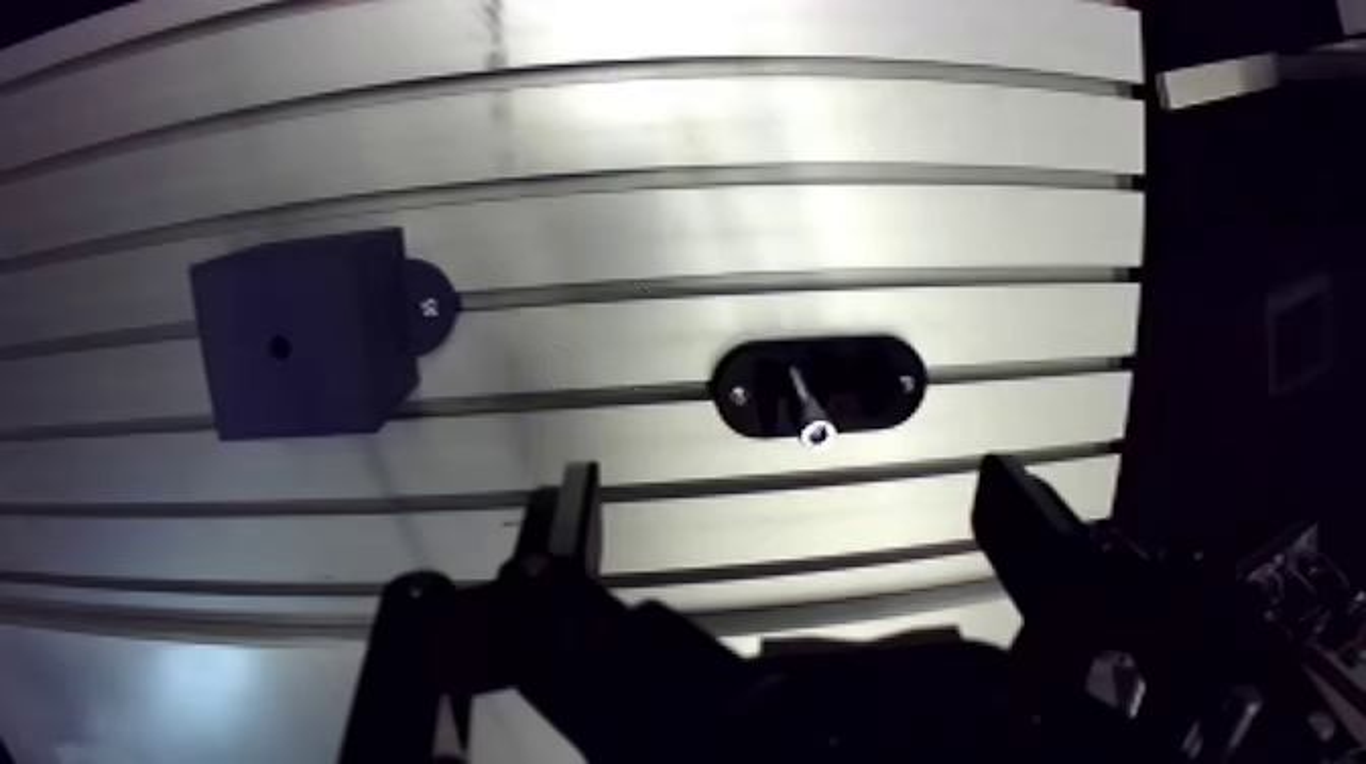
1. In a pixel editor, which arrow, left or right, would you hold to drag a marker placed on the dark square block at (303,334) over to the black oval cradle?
right
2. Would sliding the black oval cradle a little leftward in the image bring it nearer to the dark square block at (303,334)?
yes
